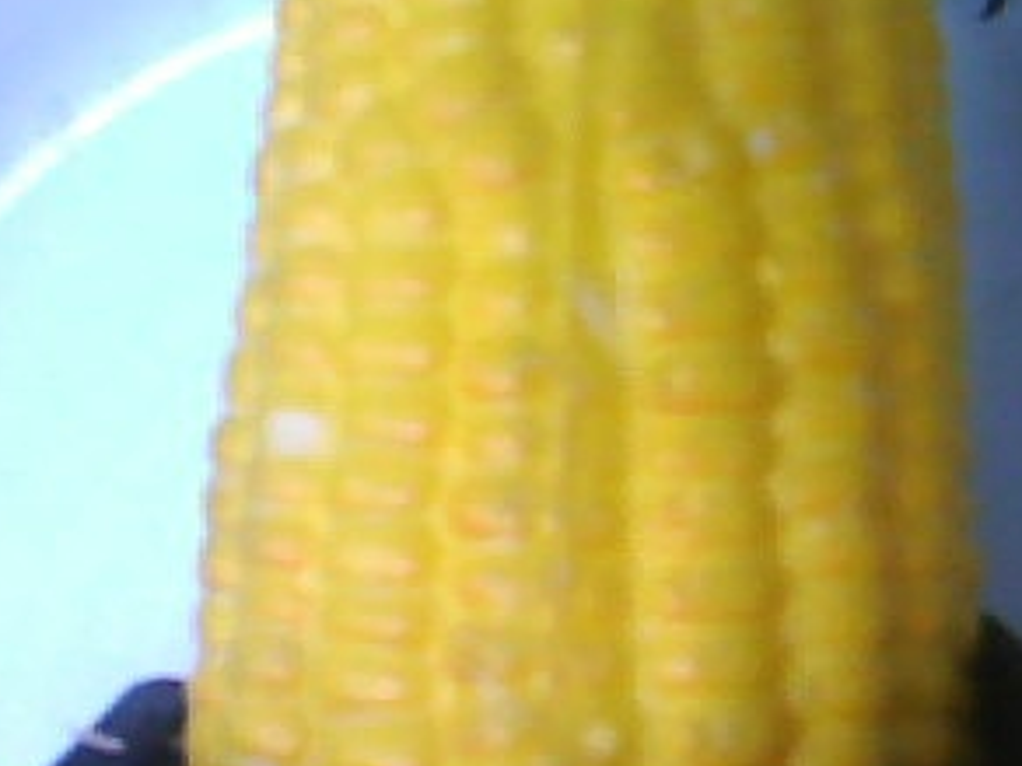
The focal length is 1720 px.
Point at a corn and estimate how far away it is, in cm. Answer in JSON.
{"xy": [579, 757], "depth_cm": 9.6}
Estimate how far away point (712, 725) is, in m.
0.097
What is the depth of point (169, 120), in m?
0.169
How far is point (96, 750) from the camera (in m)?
0.103
